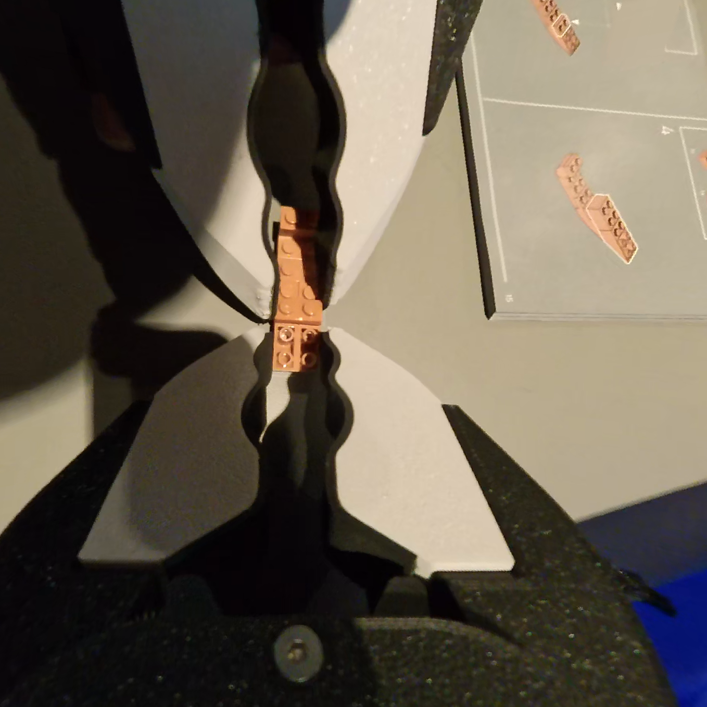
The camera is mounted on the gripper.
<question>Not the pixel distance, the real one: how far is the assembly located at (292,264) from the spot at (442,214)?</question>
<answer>2.7 inches</answer>
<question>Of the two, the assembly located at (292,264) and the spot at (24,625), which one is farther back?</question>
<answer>The assembly located at (292,264)</answer>
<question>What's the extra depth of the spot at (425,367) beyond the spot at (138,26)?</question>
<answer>3.2 inches</answer>
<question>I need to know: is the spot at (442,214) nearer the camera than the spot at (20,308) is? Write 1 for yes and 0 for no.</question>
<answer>0</answer>
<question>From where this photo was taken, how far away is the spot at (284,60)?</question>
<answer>5.2 inches</answer>
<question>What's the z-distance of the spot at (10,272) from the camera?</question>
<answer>4.9 inches</answer>
